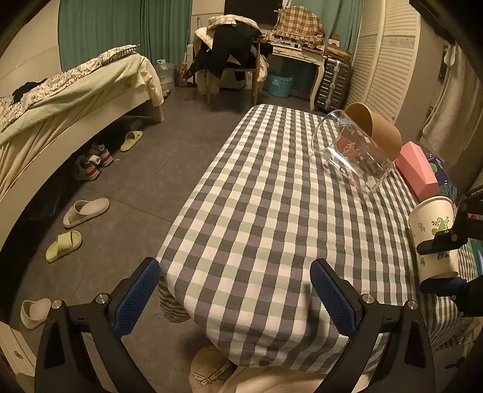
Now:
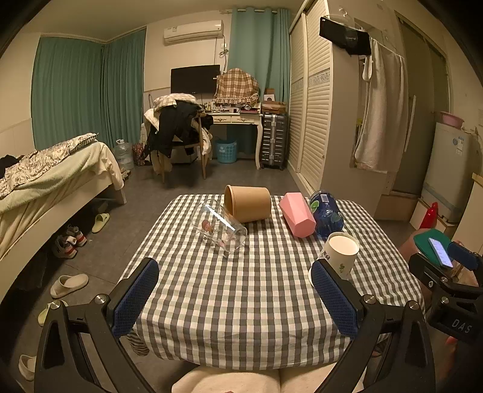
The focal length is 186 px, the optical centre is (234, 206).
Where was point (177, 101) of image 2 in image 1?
[236, 21]
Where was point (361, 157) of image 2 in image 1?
[428, 134]
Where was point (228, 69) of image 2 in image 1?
[292, 5]
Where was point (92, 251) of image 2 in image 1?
[118, 172]
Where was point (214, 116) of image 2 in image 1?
[274, 46]
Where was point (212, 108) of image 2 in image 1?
[271, 39]
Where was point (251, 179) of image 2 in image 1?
hidden
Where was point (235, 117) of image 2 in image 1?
[296, 52]
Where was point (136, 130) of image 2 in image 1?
[180, 52]
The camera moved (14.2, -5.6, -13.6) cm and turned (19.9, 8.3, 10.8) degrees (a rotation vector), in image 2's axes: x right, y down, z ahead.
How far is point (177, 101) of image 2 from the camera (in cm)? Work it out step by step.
In image 1: (236, 21)
Lens distortion: too large to triangulate
Estimated depth ≈ 139.1 cm
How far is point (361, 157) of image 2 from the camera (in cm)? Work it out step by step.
In image 1: (428, 134)
Lens distortion: too large to triangulate
Estimated depth ≈ 105.0 cm
